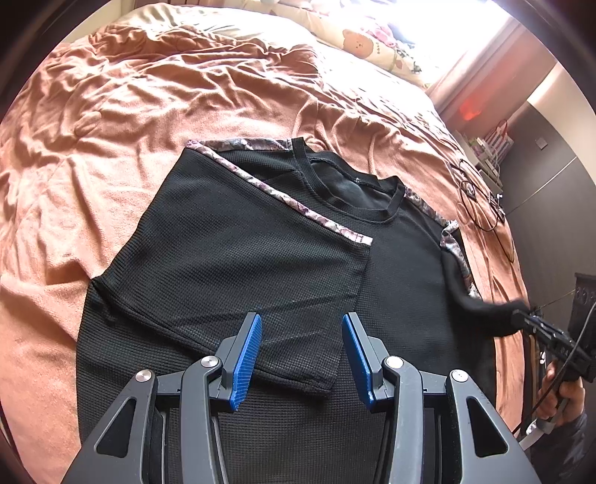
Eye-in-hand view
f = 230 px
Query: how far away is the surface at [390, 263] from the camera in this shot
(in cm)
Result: The depth is 28.2 centimetres.
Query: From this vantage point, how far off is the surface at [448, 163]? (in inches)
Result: 19.2 inches, roughly.
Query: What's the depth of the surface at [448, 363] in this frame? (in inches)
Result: I'd say 9.7 inches.
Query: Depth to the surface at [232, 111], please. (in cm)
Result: About 30.0 centimetres from the camera.
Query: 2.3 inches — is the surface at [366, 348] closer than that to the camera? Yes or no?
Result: no
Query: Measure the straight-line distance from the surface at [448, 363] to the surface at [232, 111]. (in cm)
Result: 49.5 centimetres
